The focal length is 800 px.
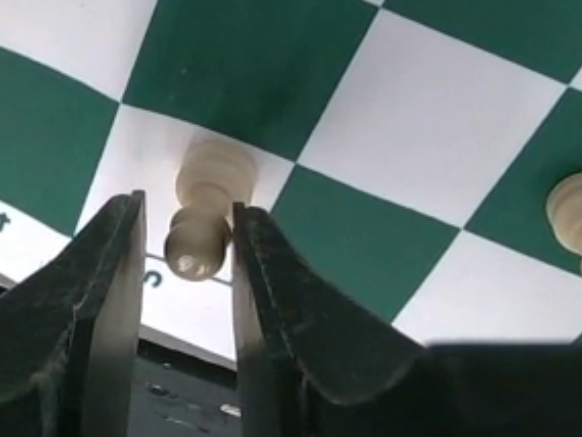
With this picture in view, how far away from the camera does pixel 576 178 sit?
0.158m

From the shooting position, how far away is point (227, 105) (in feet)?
0.502

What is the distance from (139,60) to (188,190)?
27mm

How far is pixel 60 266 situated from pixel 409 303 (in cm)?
9.6

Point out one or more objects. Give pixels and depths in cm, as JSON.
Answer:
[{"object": "upright cream pawn", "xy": [207, 199], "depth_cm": 15.2}]

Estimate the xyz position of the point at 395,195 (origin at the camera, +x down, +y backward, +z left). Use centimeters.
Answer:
(-0.5, -16.5, -2.1)

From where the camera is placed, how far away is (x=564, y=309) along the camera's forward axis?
18.1cm

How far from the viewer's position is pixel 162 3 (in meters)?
0.140

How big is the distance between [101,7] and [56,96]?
0.023 metres

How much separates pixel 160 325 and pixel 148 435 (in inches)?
1.82

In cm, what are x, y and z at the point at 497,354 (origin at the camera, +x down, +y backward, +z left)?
(0.6, -3.7, -0.9)

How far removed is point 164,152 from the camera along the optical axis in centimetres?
16.1

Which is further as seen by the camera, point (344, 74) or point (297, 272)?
point (344, 74)

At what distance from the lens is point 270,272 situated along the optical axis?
10.7 centimetres

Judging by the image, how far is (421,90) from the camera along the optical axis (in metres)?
0.149

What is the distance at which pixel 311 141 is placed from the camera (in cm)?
15.7

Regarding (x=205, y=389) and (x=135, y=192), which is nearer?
(x=135, y=192)

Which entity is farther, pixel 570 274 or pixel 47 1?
pixel 570 274
